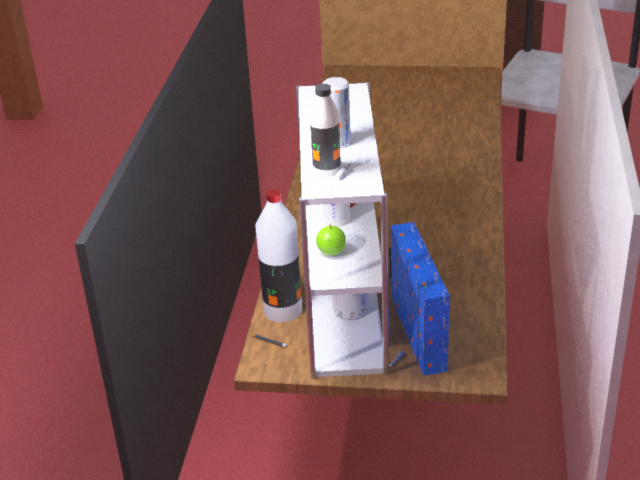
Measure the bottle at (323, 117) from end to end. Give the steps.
Physical size ≈ 18.1 cm
Opposite edges: (322, 84), (327, 176)
Size in pixels = sqrt((327 - 322)^2 + (176 - 84)^2) = 92 px
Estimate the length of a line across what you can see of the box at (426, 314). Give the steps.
Physical size ≈ 32.8 cm
Opposite edges: (391, 225), (447, 364)
Size in pixels = sqrt((447 - 391)^2 + (364 - 225)^2) = 150 px
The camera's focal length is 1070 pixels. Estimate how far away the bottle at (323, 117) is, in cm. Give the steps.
Distance = focal length * physical size / size in pixels = 1070 * 18.1 / 92 = 210.5 cm
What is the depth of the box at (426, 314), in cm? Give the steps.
Distance = focal length * physical size / size in pixels = 1070 * 32.8 / 150 = 234.0 cm
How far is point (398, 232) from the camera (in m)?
2.300
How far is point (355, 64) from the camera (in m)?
3.477
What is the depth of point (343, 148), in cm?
212.9
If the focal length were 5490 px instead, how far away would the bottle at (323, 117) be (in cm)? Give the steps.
Distance = focal length * physical size / size in pixels = 5490 * 18.1 / 92 = 1080.1 cm
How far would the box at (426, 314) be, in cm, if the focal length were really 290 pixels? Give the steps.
Distance = focal length * physical size / size in pixels = 290 * 32.8 / 150 = 63.4 cm
